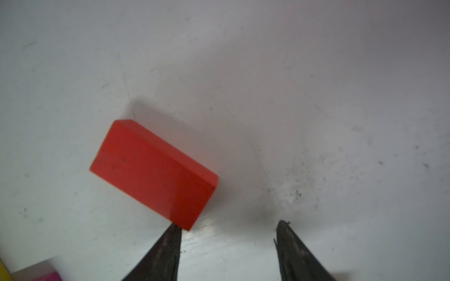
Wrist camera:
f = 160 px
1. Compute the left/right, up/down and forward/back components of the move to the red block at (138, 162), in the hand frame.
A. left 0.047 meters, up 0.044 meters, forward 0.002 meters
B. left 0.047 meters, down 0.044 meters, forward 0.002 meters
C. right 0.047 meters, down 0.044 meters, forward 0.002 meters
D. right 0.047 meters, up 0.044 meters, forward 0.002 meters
A
